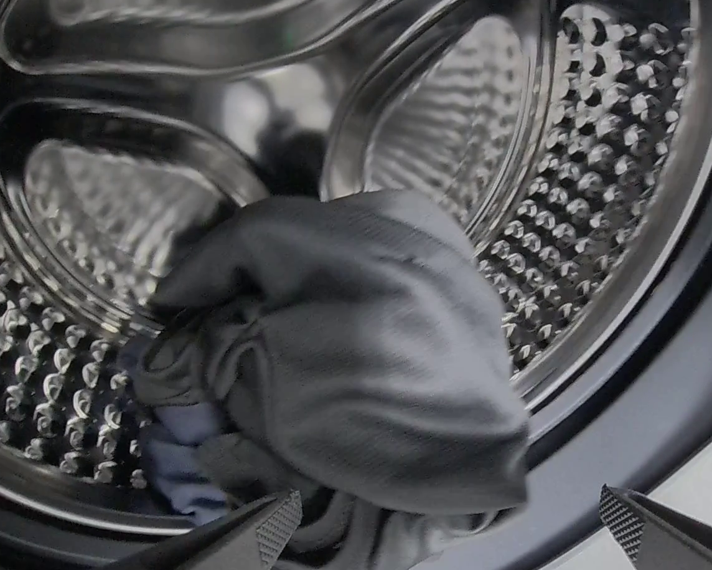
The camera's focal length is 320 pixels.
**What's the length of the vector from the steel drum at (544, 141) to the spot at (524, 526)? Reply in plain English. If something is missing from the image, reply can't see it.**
The distance is about 351 mm.

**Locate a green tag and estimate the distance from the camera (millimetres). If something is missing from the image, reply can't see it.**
can't see it

